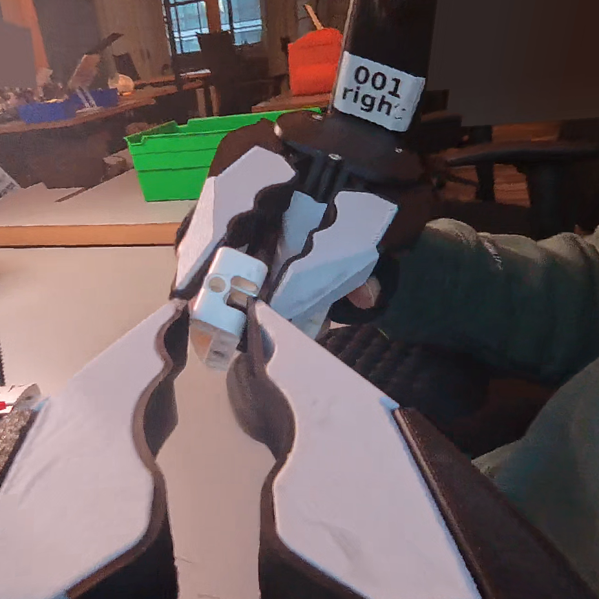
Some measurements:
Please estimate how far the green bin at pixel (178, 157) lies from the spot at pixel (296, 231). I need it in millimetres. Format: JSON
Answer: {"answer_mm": 629}
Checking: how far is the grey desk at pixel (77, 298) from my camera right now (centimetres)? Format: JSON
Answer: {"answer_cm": 59.6}
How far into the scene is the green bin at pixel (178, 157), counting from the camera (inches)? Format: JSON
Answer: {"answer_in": 32.4}
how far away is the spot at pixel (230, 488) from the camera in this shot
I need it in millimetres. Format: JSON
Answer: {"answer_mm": 306}
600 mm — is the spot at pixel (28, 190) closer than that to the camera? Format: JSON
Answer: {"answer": false}
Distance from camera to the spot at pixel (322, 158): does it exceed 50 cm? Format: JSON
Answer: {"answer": false}
